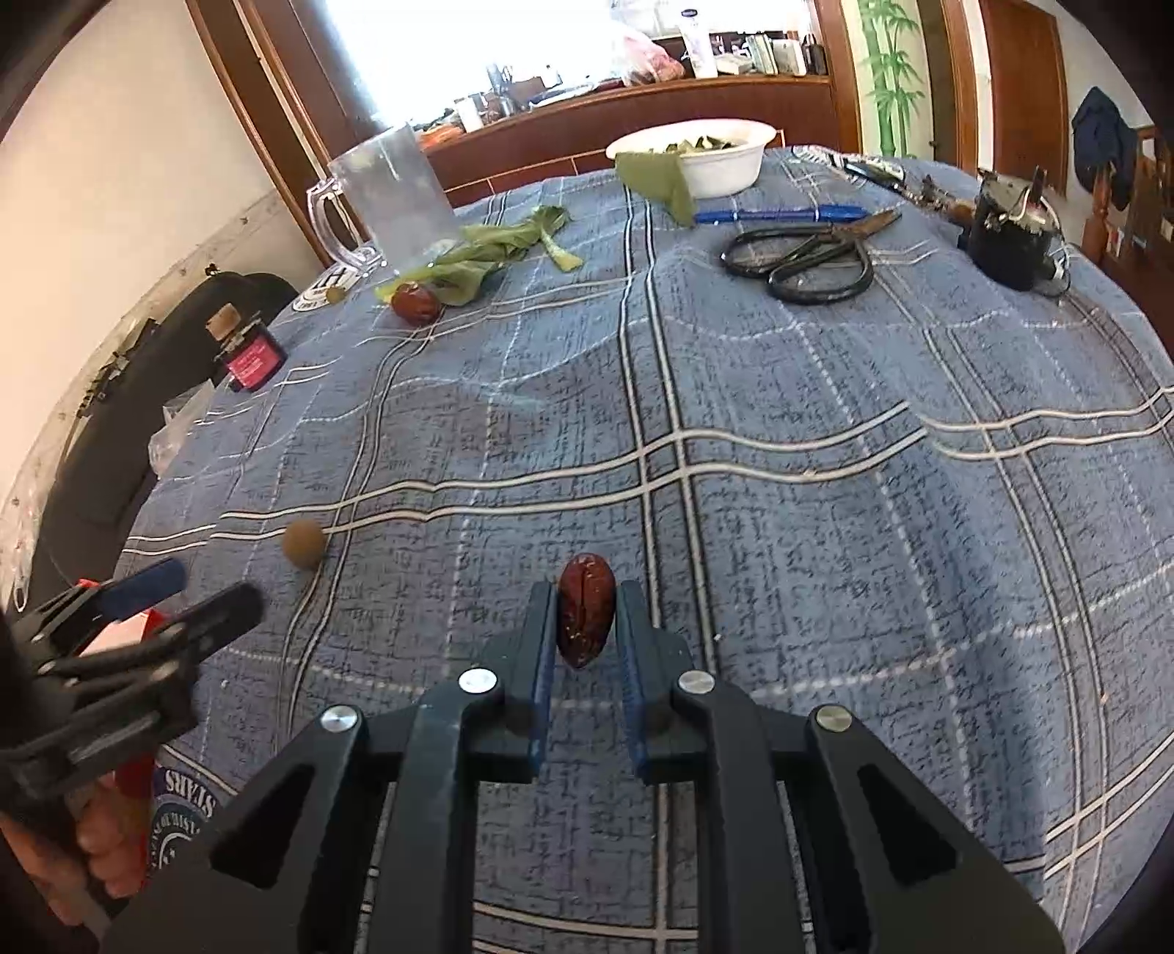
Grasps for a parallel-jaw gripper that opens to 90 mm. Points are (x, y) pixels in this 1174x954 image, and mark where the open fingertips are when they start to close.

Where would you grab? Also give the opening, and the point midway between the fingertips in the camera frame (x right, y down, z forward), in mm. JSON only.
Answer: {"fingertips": [[284, 585], [334, 509]], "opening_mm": 45, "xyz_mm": [-129, 30, 184]}

